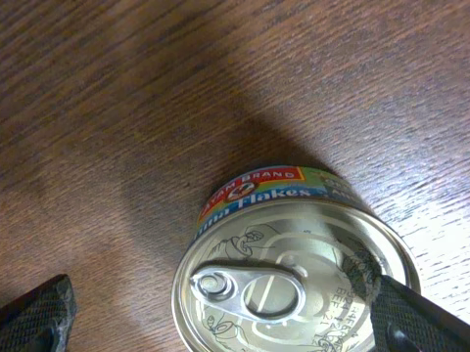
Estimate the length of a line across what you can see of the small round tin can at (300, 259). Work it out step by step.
Actual span: about 6.8 cm
Opposite edges: (183, 259), (412, 259)
Apparent span = 412 - 183 = 229 px
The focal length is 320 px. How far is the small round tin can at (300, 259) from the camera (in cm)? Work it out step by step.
Depth = focal length * actual span / apparent span = 320 * 6.8 / 229 = 9.5 cm
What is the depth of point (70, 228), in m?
0.131
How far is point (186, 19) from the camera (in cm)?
10.2
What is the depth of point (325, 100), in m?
0.109
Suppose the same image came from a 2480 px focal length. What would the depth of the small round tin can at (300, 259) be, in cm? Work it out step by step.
Depth = focal length * actual span / apparent span = 2480 * 6.8 / 229 = 73.6 cm
